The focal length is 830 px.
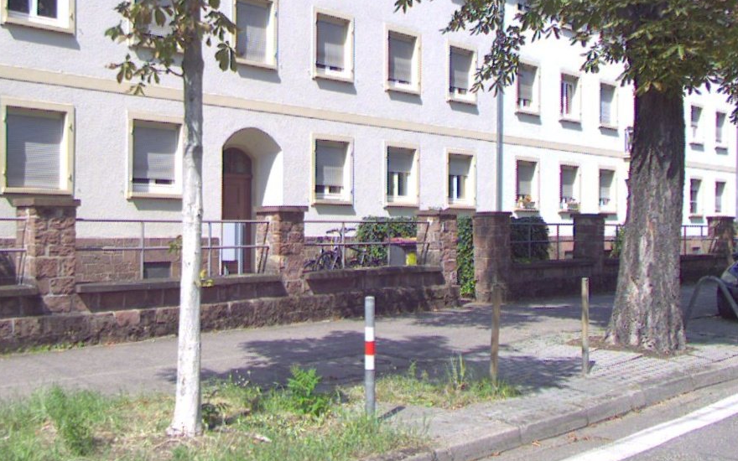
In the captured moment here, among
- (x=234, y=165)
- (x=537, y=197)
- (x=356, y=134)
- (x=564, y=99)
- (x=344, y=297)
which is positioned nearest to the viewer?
(x=344, y=297)

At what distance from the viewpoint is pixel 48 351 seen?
840 cm

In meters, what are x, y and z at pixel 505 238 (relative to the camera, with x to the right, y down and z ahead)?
(2.39, 0.13, 15.49)

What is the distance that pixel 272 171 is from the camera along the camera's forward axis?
64.3 feet

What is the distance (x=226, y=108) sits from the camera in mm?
18230

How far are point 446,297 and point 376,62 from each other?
31.6 ft

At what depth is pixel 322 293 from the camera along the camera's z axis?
11.8 metres

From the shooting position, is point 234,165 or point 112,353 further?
point 234,165

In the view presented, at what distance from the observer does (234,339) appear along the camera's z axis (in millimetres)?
9594

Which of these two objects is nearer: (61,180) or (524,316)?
(524,316)

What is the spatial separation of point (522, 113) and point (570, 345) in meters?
18.4

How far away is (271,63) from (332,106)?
7.38 feet

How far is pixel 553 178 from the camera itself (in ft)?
94.6

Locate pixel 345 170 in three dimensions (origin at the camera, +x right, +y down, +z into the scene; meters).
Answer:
(-0.63, -1.47, 21.37)

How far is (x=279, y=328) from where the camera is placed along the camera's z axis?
10.7 m

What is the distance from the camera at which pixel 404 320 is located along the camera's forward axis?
11.9 metres

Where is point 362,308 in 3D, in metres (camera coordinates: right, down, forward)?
(-0.12, 1.10, 12.43)

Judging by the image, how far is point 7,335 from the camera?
27.1 ft

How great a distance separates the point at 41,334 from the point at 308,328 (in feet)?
11.4

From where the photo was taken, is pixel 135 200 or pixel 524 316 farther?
pixel 135 200

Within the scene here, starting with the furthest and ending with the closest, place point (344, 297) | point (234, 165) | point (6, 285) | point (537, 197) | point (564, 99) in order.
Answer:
1. point (564, 99)
2. point (537, 197)
3. point (234, 165)
4. point (344, 297)
5. point (6, 285)

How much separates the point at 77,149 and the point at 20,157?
3.67 ft

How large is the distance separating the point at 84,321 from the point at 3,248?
3.89 feet
